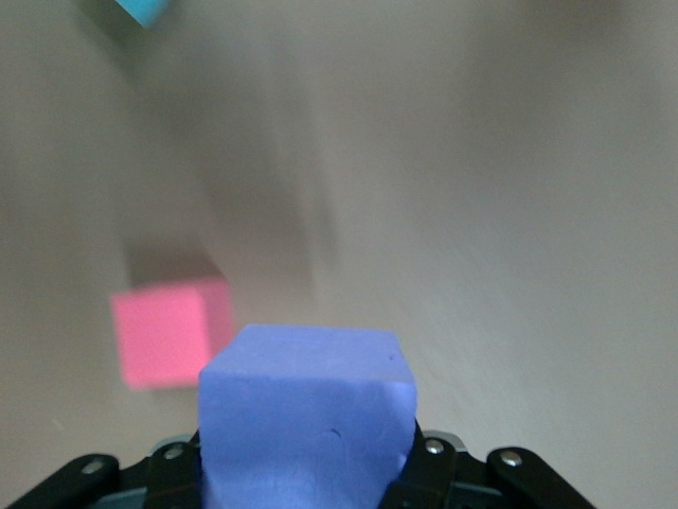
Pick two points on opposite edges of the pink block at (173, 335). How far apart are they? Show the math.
Real size ≈ 7.7 cm
Edges: (118, 343), (232, 327)
Size in pixels = sqrt((232 - 118)^2 + (343 - 327)^2) = 115 px
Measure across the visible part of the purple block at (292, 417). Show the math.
Real size ≈ 6.2 cm
Edges: (199, 417), (414, 417)
Size in pixels = 414 - 199 = 215 px
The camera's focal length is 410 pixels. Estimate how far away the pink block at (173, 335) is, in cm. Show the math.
Distance = focal length * real size / size in pixels = 410 * 7.7 / 115 = 27.5 cm
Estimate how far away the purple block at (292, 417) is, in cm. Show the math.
Distance = focal length * real size / size in pixels = 410 * 6.2 / 215 = 11.8 cm
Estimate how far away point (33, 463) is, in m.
0.34
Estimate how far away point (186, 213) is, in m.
0.32
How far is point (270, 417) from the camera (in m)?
0.12
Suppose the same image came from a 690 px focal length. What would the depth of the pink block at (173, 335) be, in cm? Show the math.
Distance = focal length * real size / size in pixels = 690 * 7.7 / 115 = 46.2 cm
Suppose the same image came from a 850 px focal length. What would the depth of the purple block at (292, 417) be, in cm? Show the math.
Distance = focal length * real size / size in pixels = 850 * 6.2 / 215 = 24.5 cm
